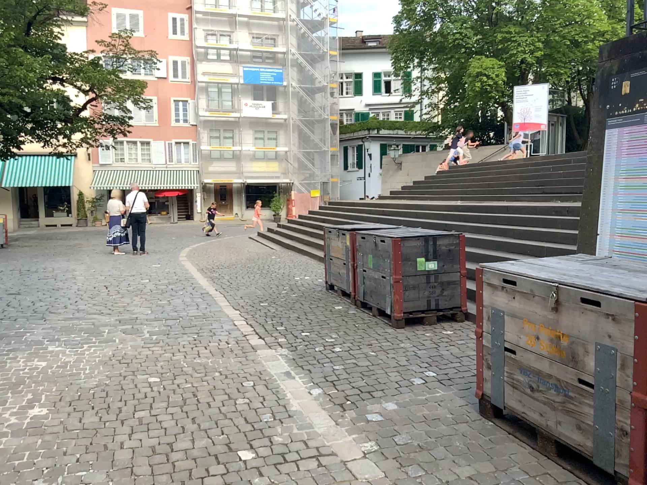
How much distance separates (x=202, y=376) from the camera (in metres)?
4.38

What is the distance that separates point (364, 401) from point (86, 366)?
8.03ft

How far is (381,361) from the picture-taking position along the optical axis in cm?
464

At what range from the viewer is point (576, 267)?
297 centimetres

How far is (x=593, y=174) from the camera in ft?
12.3

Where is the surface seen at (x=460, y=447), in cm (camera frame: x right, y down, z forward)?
(81, 116, 306)

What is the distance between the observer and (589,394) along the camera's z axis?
2520 millimetres

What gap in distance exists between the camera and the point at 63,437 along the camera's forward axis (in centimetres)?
323

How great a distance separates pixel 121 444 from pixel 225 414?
2.32ft

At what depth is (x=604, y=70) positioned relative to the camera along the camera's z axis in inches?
142

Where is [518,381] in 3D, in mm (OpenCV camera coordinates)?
(1106, 767, 2980)

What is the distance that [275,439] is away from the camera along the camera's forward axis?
127 inches

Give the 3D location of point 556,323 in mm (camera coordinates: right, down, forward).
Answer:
(1184, 401, 2682)

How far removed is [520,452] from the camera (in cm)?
298

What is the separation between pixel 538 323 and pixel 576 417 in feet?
1.57
